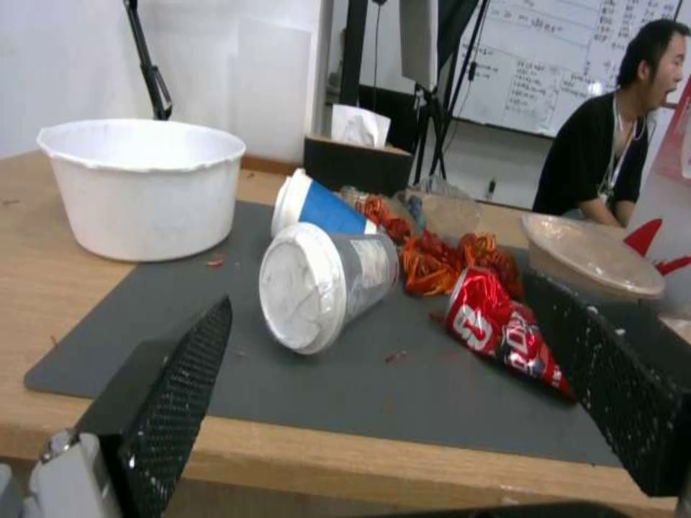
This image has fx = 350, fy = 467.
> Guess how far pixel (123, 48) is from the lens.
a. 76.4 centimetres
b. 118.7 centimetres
a. 76.4 centimetres
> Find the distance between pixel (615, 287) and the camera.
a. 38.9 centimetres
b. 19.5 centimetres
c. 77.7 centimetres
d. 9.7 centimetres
a. 38.9 centimetres
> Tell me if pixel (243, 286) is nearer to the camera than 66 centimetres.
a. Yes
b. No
a. Yes
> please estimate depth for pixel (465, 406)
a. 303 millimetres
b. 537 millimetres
a. 303 millimetres
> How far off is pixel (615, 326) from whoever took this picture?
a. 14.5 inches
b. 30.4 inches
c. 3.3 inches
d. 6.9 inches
c. 3.3 inches
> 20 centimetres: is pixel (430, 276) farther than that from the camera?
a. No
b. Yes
b. Yes
